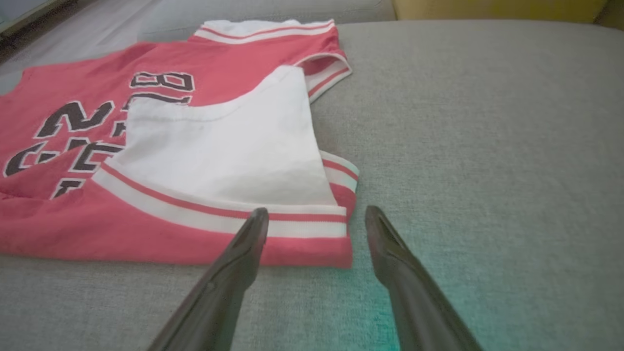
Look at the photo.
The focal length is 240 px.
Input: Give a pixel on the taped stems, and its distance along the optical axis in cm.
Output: not visible
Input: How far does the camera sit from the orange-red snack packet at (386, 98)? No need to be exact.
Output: orange-red snack packet not found
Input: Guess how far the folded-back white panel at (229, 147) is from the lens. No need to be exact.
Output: 14 centimeters
